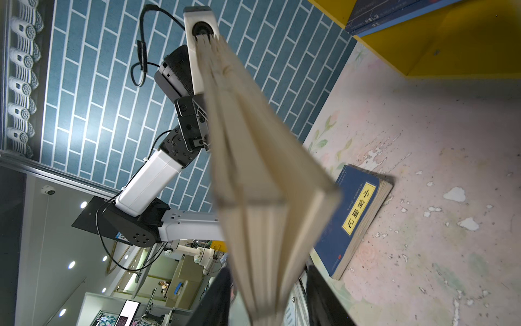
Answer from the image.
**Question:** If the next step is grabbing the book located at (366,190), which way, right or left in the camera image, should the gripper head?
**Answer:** right

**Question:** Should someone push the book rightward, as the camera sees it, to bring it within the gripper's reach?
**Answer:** no

